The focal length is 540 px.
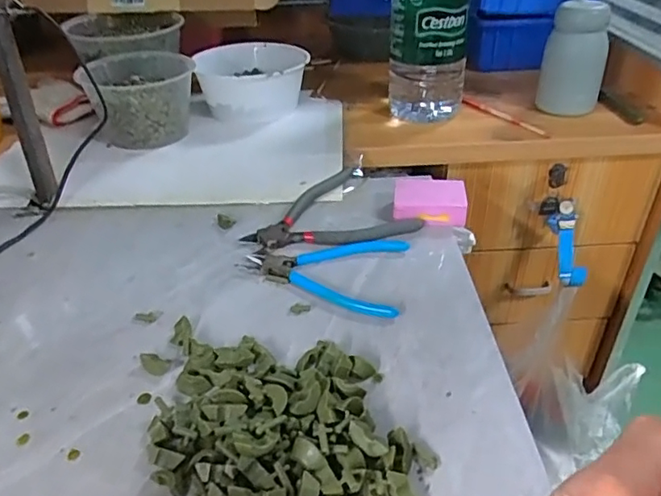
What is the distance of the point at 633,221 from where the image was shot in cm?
78.8

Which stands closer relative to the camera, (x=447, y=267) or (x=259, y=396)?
(x=259, y=396)

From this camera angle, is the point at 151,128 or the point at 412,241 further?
the point at 151,128

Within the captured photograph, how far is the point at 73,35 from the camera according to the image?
2.507 feet

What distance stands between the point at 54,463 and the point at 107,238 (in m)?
0.28

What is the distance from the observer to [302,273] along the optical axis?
1.614 feet

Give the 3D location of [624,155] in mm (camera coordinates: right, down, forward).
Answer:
(387, -123, 717)

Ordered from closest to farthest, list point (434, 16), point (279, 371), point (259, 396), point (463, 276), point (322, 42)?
point (259, 396)
point (279, 371)
point (463, 276)
point (434, 16)
point (322, 42)

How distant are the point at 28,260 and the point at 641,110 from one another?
0.80m

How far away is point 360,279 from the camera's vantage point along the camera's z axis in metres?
0.49

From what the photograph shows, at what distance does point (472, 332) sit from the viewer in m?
0.43

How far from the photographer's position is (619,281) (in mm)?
851

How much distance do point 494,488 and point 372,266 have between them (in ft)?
0.75

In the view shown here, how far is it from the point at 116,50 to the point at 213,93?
0.15 metres

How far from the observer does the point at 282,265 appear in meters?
0.50

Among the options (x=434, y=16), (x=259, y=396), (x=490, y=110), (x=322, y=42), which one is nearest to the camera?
(x=259, y=396)

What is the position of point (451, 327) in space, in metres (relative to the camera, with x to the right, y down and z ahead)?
(0.096, 0.063, 0.435)

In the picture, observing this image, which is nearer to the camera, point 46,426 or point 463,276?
point 46,426

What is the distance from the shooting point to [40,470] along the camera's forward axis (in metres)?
0.34

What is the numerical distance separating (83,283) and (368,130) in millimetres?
412

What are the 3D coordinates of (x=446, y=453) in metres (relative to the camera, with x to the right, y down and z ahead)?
(0.072, 0.129, 0.340)

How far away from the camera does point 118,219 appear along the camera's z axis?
603mm

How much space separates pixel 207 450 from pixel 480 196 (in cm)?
54.8
